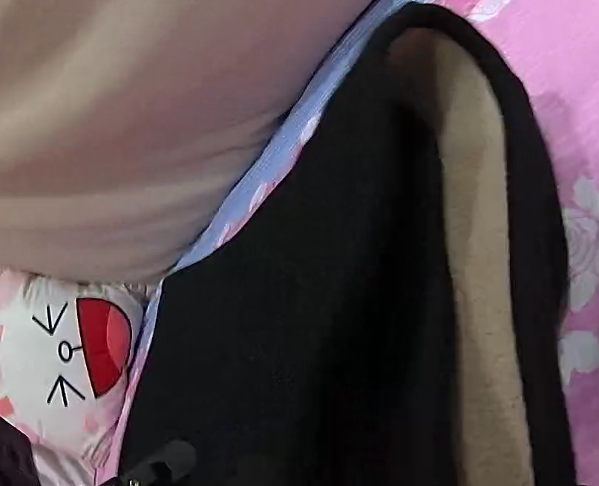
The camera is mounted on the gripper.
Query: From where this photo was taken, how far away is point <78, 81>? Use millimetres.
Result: 399
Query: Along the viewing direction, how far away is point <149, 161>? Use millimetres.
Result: 527
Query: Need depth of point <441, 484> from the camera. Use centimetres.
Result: 8
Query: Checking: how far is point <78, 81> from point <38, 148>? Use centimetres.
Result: 11
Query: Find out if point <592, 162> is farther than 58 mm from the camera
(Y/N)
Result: Y
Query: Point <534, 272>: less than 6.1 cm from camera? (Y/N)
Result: N
